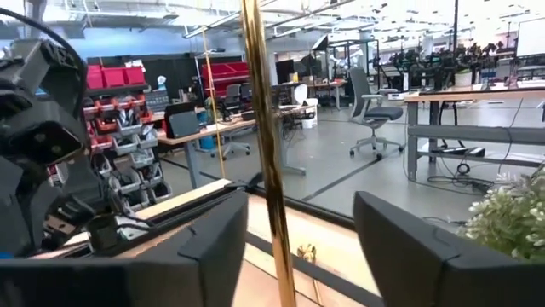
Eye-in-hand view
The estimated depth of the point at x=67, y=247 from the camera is 60.3cm.
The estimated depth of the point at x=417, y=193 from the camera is 251.0cm.
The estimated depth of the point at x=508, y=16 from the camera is 380.8cm.
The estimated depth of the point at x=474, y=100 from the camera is 211.3cm.
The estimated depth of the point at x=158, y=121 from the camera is 239.2cm.
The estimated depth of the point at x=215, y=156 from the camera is 441.1cm.
